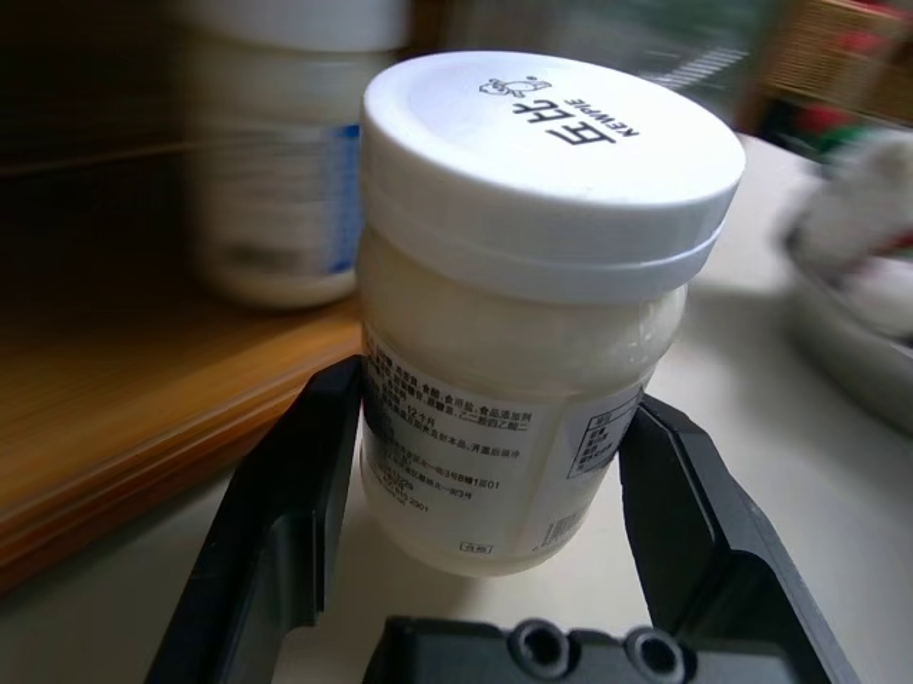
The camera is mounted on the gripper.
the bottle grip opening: 46 mm
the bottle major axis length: 90 mm
